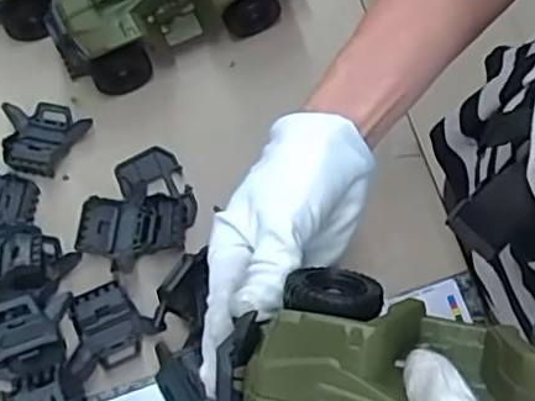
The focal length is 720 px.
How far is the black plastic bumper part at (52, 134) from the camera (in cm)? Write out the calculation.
Opposite edges: (2, 139), (81, 139)
Real span ≈ 6.0 cm
Apparent span = 81 - 2 = 79 px
Depth = focal length · real span / apparent span = 720 · 6.0 / 79 = 54.7 cm
